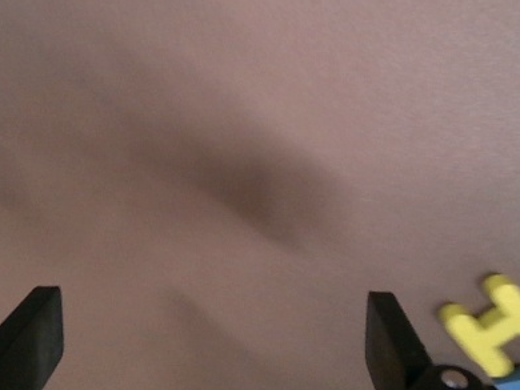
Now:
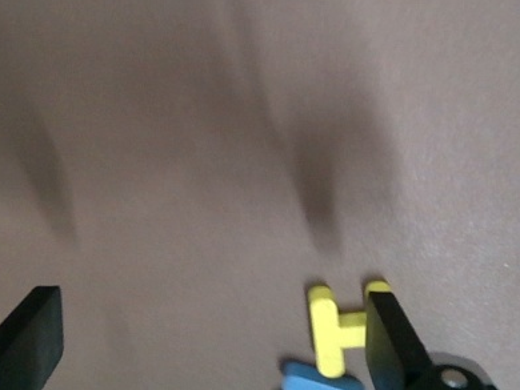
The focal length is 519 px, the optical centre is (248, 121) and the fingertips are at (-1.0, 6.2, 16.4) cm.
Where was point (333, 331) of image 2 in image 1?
[478, 337]
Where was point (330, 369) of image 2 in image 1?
[495, 370]
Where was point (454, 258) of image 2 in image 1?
out of view
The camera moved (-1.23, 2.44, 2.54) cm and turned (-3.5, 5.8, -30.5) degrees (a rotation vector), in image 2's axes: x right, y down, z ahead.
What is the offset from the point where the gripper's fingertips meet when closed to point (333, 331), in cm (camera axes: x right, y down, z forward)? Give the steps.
In image 1: (478, 337)
Lens distortion: small
Without the rotation = (478, 337) rotated by (3.5, -5.8, 30.5) degrees = (291, 365)
Shift in x = 291 − 333 = -42 px
Pixels from centre = 291 − 248 = 43 px
Depth = (focal length × move right − pixels from centre × move ahead) / shift = (519 × (-1.23) − 43 × 2.54) / (-42) = (-638.37 − 109.22) / (-42) = -747.59 / (-42) = 17.8 cm
Right of the camera = (x − centre x) × depth / focal length = (333 − 248) × 17.8 / 519 = 2.9 cm
Down from the camera = (y − centre y) × depth / focal length = (331 − 121) × 17.8 / 519 = 7.2 cm
From the fingertips = (right, down, depth) − fingertips = (2.9, 7.2, 17.8) − (-1.0, 6.2, 16.4) = (3.9, 1.0, 1.4) cm
Between the fingers? maybe
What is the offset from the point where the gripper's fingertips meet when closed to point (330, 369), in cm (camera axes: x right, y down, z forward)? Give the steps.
In image 1: (495, 370)
Lens distortion: small
Without the rotation = (495, 370) rotated by (3.5, -5.8, 30.5) degrees = (289, 399)
Shift in x = 289 − 330 = -41 px
Pixels from centre = 289 − 248 = 41 px
Depth = (focal length × move right − pixels from centre × move ahead) / shift = (519 × (-1.23) − 41 × 2.54) / (-41) = (-638.37 − 104.14) / (-41) = -742.51 / (-41) = 18.1 cm
Right of the camera = (x − centre x) × depth / focal length = (330 − 248) × 18.1 / 519 = 2.9 cm
Down from the camera = (y − centre y) × depth / focal length = (369 − 121) × 18.1 / 519 = 8.6 cm
From the fingertips = (right, down, depth) − fingertips = (2.9, 8.6, 18.1) − (-1.0, 6.2, 16.4) = (3.9, 2.4, 1.7) cm
Between the fingers? no
